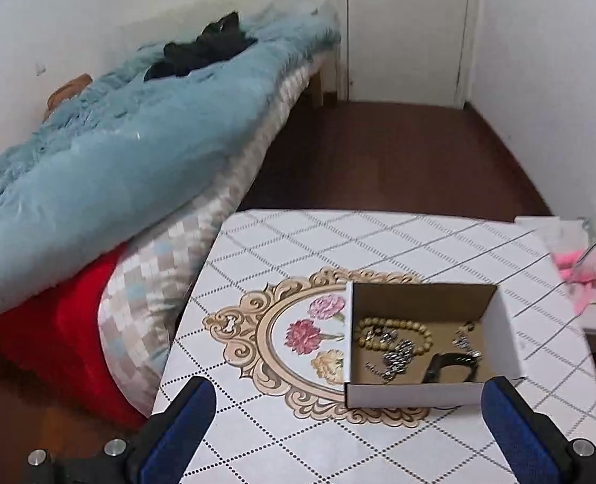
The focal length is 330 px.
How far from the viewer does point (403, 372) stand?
0.319m

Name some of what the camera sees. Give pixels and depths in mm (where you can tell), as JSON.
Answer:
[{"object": "blue duvet", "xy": [122, 163], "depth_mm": 455}, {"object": "open cardboard box", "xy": [505, 335], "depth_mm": 277}, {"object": "door", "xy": [407, 9], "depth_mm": 1622}, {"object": "red blanket", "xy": [43, 327]}, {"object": "wooden bead bracelet", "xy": [394, 332]}, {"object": "silver chain", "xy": [397, 358]}]

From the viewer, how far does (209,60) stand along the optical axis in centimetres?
127.2

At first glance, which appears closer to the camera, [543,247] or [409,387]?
[409,387]

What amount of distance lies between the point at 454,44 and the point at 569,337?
2139 millimetres

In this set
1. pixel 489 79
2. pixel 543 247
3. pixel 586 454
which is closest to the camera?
pixel 586 454

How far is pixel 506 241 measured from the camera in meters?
0.450

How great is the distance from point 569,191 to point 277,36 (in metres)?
1.370

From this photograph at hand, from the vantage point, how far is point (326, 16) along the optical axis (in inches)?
64.76

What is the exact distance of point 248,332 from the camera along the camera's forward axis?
387 millimetres

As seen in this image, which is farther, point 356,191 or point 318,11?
point 318,11

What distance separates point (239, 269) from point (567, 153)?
121.8 centimetres

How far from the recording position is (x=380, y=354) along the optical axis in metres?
0.341

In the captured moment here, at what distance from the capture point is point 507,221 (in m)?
1.128

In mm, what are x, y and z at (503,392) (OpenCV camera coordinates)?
(65, 47, 80)

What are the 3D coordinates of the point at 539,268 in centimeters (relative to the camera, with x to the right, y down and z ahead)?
(37.1, 3.1, 40.1)

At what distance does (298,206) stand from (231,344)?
959mm

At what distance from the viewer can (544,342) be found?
313mm
